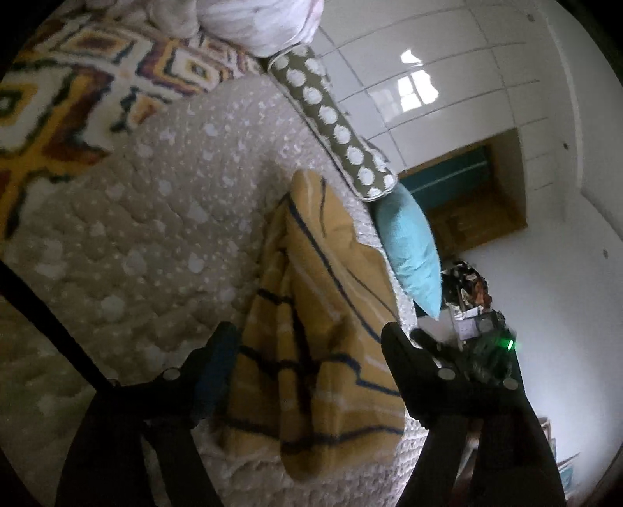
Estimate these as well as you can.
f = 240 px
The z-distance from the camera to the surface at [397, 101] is 63.3 in.
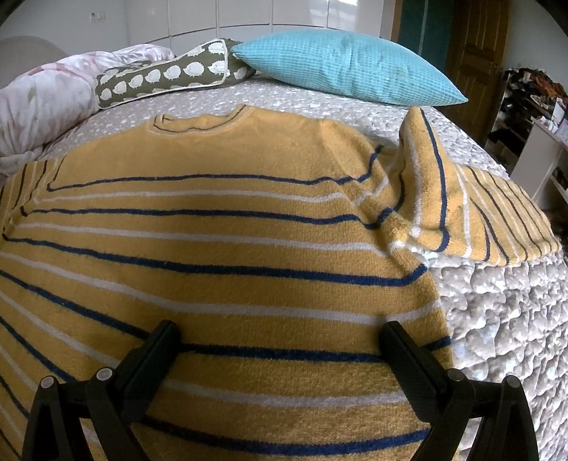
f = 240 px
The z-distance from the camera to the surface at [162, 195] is 6.7 in.
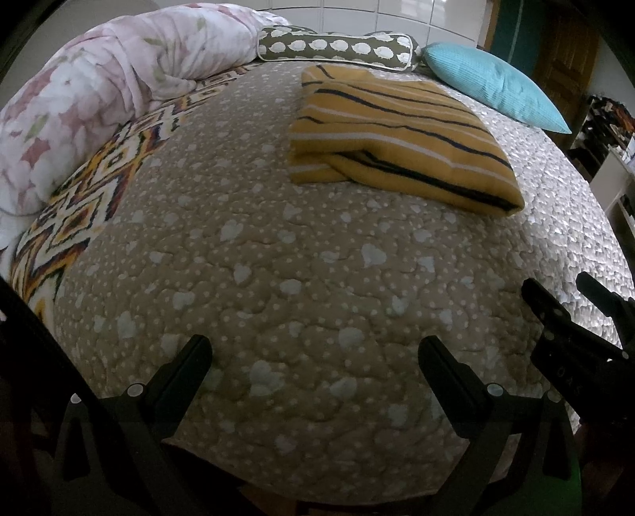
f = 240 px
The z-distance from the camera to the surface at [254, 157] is 8.4 in.
